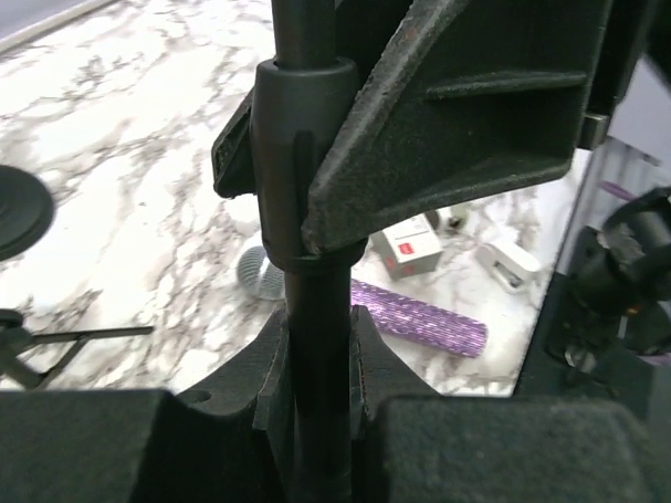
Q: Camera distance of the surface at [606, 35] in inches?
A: 4.4
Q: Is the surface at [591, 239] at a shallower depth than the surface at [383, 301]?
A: no
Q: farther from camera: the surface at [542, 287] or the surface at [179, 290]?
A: surface at [542, 287]
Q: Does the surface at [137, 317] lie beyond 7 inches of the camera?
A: yes
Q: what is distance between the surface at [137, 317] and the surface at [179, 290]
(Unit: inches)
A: 1.7
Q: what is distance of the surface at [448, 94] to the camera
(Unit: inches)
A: 3.6
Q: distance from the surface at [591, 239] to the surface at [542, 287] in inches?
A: 4.3
